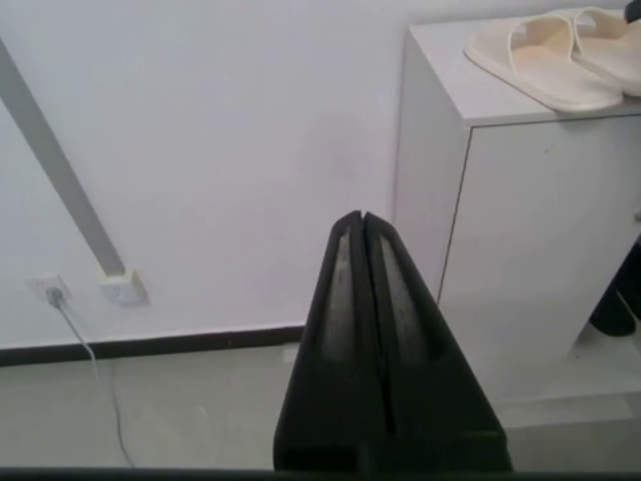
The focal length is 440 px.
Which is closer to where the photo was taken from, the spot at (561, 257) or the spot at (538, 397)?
spot at (561, 257)
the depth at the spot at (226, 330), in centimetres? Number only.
91.4
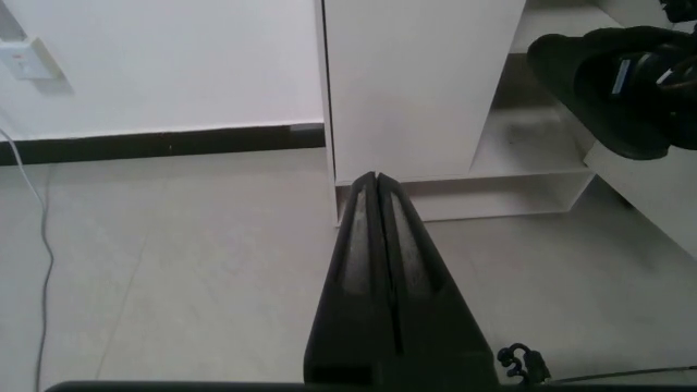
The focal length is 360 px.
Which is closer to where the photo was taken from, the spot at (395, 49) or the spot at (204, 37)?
spot at (395, 49)
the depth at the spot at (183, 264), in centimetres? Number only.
60.8
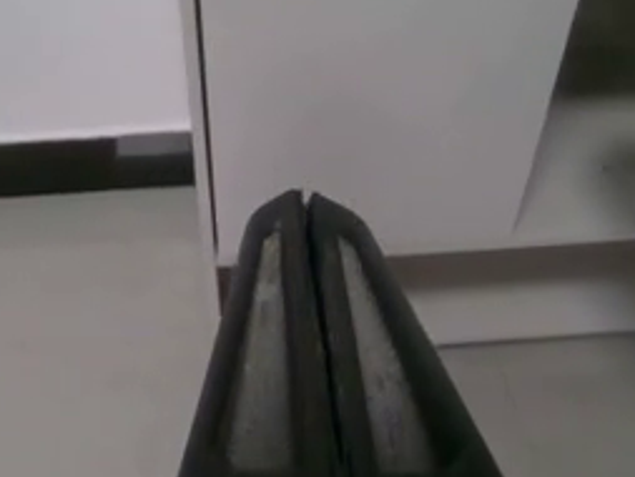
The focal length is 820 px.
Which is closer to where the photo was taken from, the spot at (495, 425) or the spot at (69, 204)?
spot at (495, 425)
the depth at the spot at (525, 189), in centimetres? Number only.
62.8
